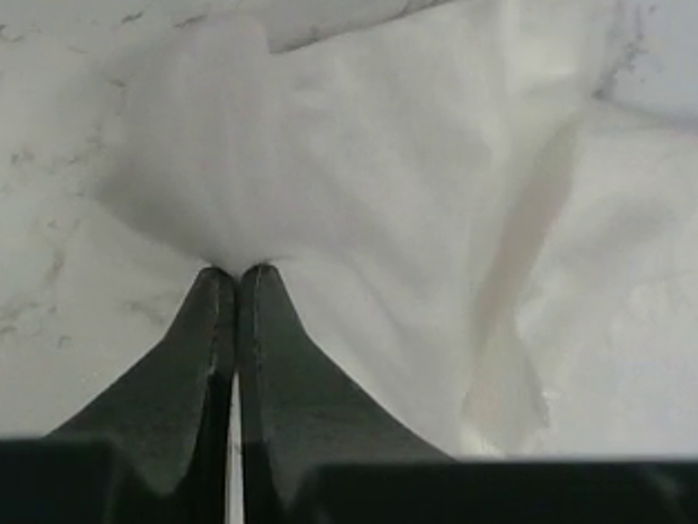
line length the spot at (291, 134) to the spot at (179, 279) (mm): 60
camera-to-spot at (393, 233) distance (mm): 316
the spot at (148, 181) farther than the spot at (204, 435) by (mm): 187
